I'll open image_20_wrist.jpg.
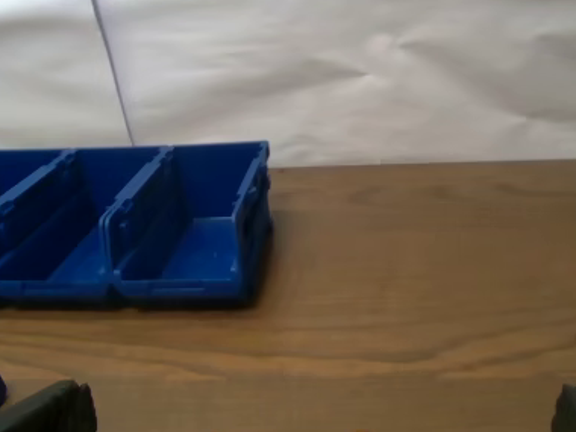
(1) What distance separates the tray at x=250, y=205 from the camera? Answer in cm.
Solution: 40.3
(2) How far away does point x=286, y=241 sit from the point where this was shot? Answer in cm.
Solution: 47.5
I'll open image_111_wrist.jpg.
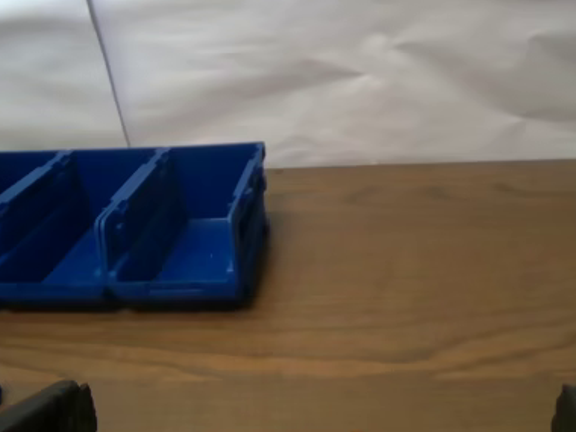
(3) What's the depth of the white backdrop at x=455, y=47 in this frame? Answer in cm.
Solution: 52.9
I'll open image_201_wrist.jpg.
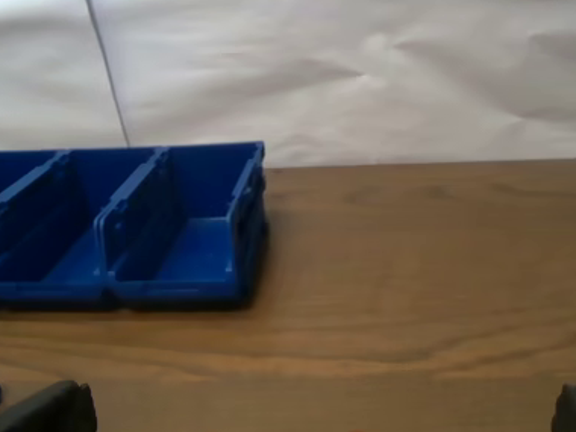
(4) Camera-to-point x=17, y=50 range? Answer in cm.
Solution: 58.9
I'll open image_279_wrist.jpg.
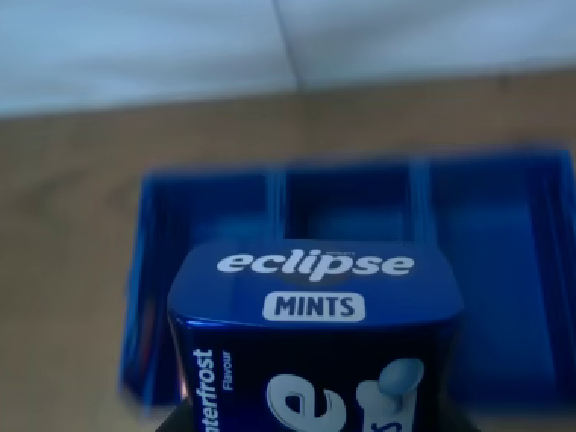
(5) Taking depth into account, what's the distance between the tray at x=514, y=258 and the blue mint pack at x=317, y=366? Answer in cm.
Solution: 35.8
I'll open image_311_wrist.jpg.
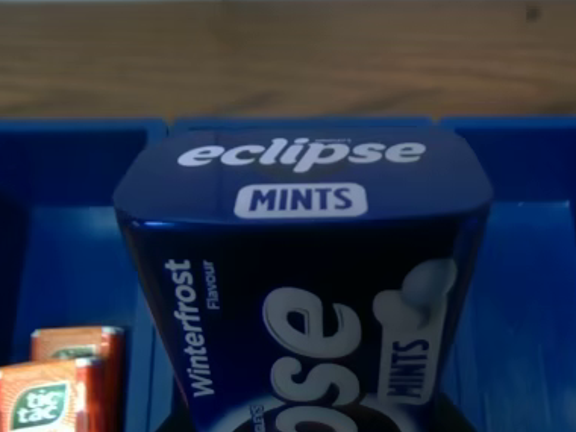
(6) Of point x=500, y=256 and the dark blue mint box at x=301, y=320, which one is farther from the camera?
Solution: point x=500, y=256
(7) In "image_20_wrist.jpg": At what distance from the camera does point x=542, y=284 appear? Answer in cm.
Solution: 38.0
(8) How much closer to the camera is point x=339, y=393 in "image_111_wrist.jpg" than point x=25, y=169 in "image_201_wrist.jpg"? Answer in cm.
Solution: 20.9
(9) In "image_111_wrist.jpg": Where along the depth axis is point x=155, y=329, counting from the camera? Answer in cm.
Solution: 38.0
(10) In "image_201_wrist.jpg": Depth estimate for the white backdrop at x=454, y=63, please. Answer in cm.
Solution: 53.7
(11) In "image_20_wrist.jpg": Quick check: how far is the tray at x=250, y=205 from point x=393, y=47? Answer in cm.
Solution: 26.2
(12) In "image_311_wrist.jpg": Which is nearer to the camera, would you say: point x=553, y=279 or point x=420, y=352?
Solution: point x=420, y=352
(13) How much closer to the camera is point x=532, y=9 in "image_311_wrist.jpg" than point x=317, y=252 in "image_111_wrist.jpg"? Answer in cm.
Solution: 15.6
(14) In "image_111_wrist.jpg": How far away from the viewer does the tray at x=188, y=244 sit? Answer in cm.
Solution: 48.1
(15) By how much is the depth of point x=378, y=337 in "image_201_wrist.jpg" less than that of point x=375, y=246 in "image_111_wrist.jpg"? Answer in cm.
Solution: 10.6
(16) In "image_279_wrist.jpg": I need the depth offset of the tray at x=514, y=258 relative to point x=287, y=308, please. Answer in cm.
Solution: 31.1
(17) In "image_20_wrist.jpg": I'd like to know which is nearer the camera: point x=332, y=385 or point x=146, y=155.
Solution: point x=332, y=385
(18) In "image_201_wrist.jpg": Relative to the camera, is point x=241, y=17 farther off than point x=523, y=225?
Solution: yes
